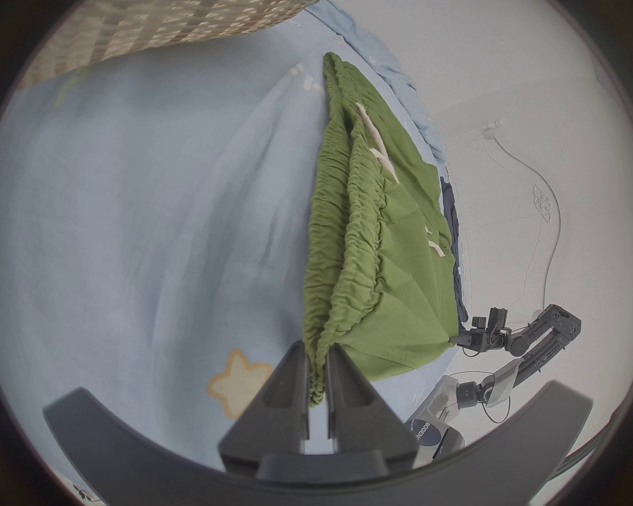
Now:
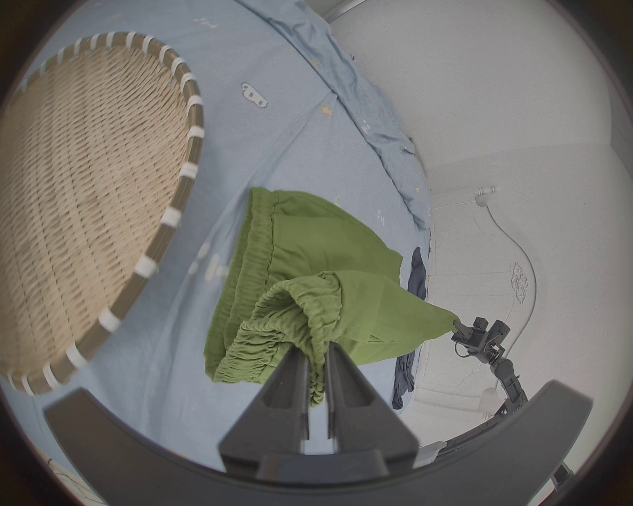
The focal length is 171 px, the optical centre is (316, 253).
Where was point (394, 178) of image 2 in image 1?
[407, 107]
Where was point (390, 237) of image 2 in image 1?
[419, 150]
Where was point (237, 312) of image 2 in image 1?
[345, 105]
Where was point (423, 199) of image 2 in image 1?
[436, 130]
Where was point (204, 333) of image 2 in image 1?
[310, 125]
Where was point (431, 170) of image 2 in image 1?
[432, 117]
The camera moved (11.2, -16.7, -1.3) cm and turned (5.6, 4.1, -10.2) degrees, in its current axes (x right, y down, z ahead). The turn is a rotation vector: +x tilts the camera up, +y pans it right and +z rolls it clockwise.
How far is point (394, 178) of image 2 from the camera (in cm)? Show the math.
Match in image 1: (407, 107)
Lens distortion: too large to triangulate
Depth: about 57.2 cm
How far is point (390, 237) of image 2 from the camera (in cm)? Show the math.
Match in image 1: (419, 150)
Lens distortion: too large to triangulate
Depth: about 49.5 cm
